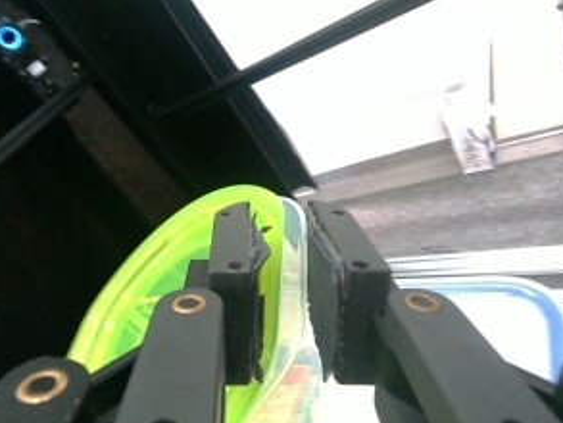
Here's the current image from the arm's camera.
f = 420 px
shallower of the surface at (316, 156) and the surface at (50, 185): The surface at (50, 185)
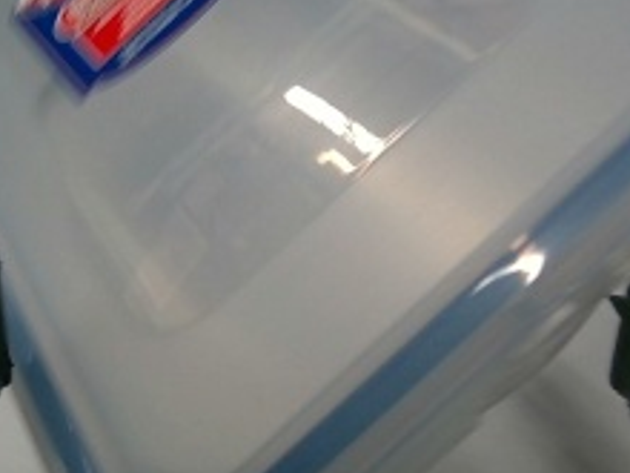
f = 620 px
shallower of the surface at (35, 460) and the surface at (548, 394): The surface at (548, 394)
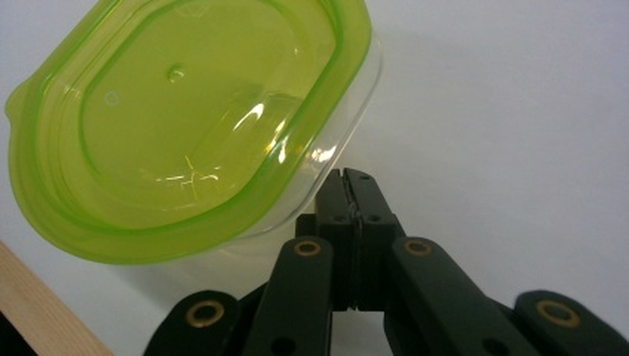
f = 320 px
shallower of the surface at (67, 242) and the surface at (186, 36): The surface at (67, 242)
